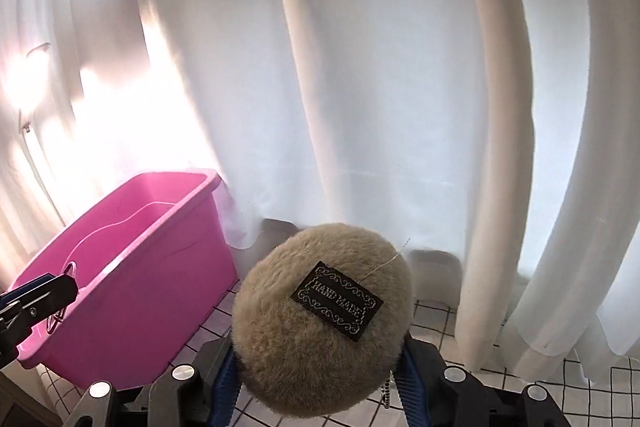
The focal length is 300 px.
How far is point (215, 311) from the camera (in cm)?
43.5
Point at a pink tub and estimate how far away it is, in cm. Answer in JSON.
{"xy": [151, 258], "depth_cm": 30.0}
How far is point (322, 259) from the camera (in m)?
0.095
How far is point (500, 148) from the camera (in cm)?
15.3
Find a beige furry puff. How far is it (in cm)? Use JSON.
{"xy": [299, 366], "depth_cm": 8.2}
